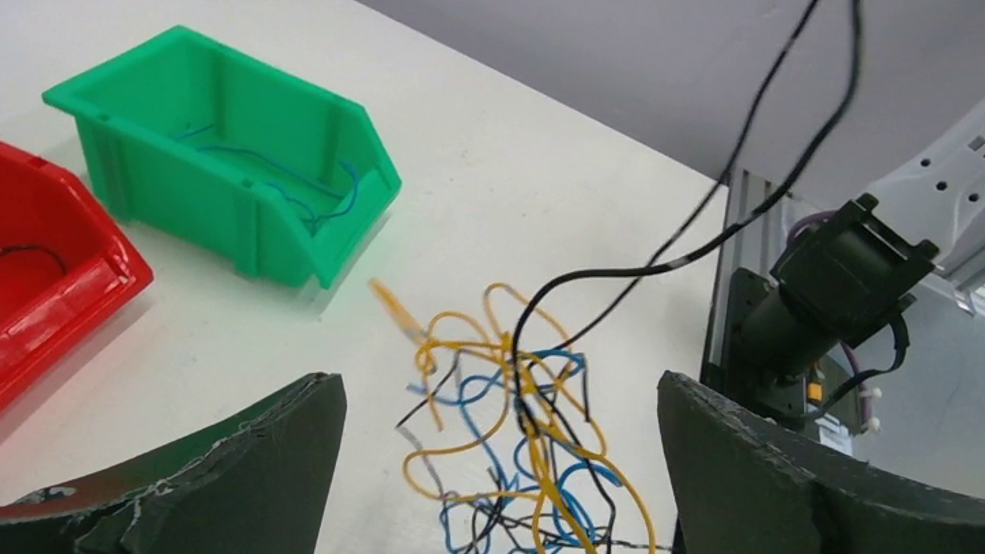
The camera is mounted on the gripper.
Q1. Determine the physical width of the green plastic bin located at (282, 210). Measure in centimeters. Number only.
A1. 13.2

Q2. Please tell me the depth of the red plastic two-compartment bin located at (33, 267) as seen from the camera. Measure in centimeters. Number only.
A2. 33.7

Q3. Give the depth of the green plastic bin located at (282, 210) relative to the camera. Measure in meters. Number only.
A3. 0.333

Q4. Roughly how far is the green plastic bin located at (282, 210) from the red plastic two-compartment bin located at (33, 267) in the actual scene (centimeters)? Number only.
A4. 15.0

